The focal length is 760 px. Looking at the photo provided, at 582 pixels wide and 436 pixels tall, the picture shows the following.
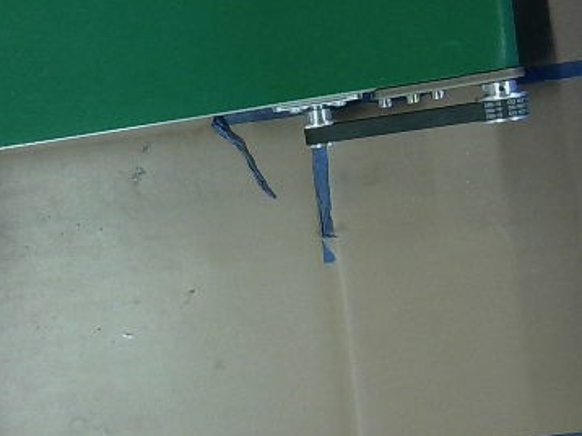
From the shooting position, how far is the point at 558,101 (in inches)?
18.50

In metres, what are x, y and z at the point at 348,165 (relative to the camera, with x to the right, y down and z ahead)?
(0.037, -0.034, 0.481)

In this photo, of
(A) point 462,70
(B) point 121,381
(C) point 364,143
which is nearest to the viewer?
(A) point 462,70

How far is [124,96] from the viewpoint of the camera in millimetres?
409

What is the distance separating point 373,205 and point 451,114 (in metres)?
0.098

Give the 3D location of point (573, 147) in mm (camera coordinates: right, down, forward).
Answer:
(177, -44, 474)

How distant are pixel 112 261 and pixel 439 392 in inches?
9.11

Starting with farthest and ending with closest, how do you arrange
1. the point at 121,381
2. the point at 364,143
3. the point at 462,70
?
the point at 121,381
the point at 364,143
the point at 462,70

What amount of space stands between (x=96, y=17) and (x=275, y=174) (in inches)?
5.81

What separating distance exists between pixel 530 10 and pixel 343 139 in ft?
0.482

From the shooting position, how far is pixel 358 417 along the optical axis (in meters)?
0.506

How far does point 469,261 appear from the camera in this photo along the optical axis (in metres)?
0.488

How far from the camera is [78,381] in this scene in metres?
0.510

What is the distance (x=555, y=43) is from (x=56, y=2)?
11.67 inches

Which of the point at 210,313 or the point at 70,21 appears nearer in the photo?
the point at 70,21

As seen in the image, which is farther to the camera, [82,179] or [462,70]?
[82,179]

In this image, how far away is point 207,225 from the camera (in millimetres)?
491

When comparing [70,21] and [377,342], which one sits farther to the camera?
[377,342]

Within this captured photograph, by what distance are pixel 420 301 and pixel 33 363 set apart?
0.855ft

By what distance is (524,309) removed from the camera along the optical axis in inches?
19.33

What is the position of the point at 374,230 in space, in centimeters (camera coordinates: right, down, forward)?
(5.4, 0.8, 48.7)

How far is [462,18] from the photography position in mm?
396

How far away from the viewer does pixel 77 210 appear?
49.3 centimetres
